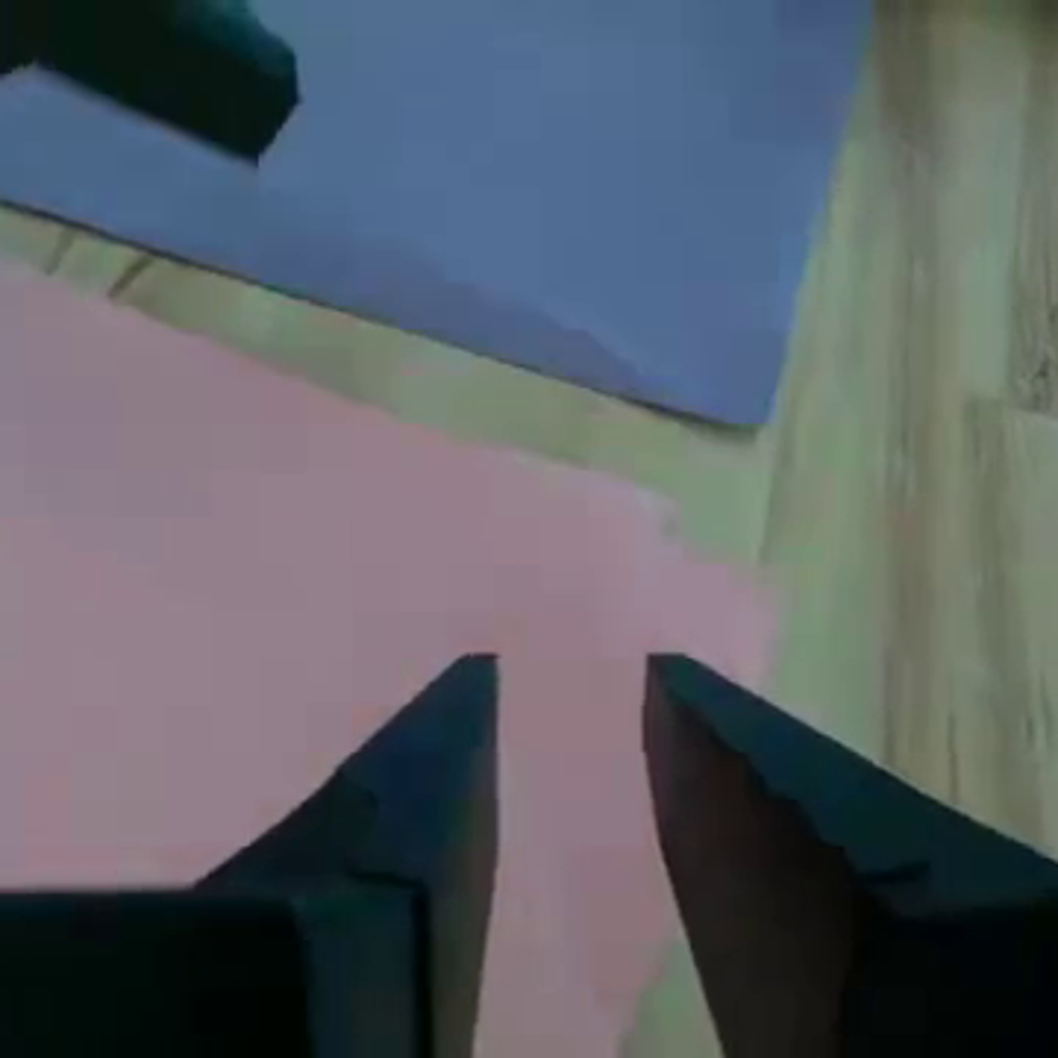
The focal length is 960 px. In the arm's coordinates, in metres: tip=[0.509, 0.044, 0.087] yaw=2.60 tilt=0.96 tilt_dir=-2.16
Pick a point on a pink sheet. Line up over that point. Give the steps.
Pink sheet: pixel (13, 577)
Where the gripper would land: (526, 900)
Gap right in the image ≈ -0.112 m
Gap up in the image ≈ 0.064 m
Image right, in the arm's axes = (cos(yaw), sin(yaw)) = (cos(2.60), sin(2.60)) = (-0.857, 0.516)
Image up, in the arm's axes = (-sin(yaw), cos(yaw)) = (-0.516, -0.857)
Move = gap right × image right + gap up × image up = -0.112 × (-0.857, 0.516) + 0.064 × (-0.516, -0.857) = (0.063, -0.113) m
New position = tip + move = (0.509, 0.044) + (0.063, -0.113) = (0.572, -0.069) m
Distance to move = √(0.063² + (-0.113)²) = 0.129 m
Lined up before moving (within 0.02 m)? 0.129 ≥ 0.02, so no
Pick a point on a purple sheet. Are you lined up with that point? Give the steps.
Purple sheet: pixel (536, 189)
Where the gripper would land: (526, 900)
Gap right in the image ≈ 0.005 m
Gap up in the image ≈ 0.197 m
Image right, in the arm's axes = (cos(yaw), sin(yaw)) = (cos(2.60), sin(2.60)) = (-0.857, 0.516)
Image up, in the arm's axes = (-sin(yaw), cos(yaw)) = (-0.516, -0.857)
Move = gap right × image right + gap up × image up = 0.005 × (-0.857, 0.516) + 0.197 × (-0.516, -0.857) = (-0.106, -0.166) m
New position = tip + move = (0.509, 0.044) + (-0.106, -0.166) = (0.403, -0.122) m
Distance to move = √((-0.106)² + (-0.166)²) = 0.197 m
Lined up (within 0.02 m)? 0.197 ≥ 0.02, so no
